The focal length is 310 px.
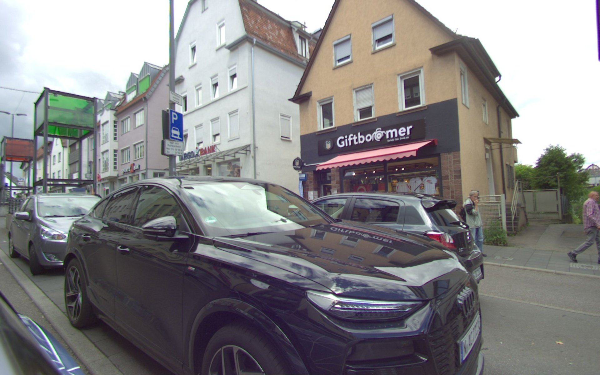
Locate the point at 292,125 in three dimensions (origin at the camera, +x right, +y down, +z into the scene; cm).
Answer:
(-21, -399, 2104)

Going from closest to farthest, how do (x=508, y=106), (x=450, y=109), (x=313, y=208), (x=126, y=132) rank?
1. (x=313, y=208)
2. (x=450, y=109)
3. (x=508, y=106)
4. (x=126, y=132)

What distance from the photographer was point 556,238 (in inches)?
423

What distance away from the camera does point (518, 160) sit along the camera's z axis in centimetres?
2099

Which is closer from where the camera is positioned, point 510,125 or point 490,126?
point 490,126

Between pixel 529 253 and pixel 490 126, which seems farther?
pixel 490 126

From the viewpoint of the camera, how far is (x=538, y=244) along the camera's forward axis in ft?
31.9

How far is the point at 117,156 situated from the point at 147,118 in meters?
7.74

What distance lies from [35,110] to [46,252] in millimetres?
11927

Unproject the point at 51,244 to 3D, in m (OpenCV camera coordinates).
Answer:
(-4.28, 0.98, 5.47)

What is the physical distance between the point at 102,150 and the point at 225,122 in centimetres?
2128

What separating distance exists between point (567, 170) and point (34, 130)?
1218 inches

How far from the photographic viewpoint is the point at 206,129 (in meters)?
21.2

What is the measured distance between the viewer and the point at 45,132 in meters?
14.2

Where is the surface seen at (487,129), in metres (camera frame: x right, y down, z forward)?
(8.83, -2.54, 14.34)

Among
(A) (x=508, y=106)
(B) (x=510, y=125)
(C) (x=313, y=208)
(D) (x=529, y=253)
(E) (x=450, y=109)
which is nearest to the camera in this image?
(C) (x=313, y=208)

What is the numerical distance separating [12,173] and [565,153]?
44467 millimetres

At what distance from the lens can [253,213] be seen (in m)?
3.90

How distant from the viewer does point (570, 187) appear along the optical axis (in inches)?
813

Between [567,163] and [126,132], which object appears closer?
[567,163]

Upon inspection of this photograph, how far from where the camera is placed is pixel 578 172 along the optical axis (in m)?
22.0

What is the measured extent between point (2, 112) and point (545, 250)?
121 ft

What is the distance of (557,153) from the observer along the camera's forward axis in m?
21.7
